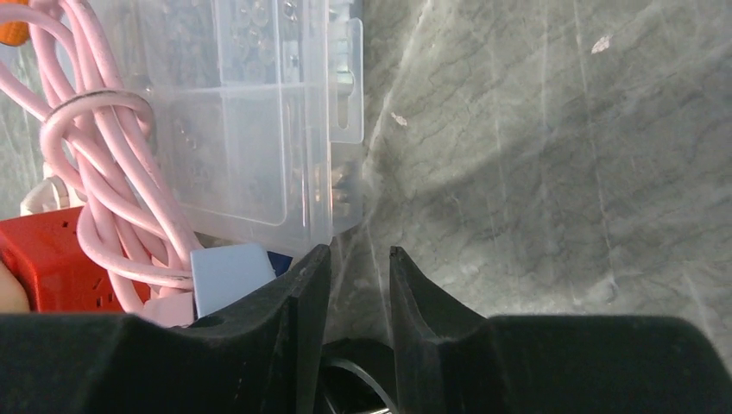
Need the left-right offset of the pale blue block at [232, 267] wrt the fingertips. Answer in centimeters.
4.8 cm to the left

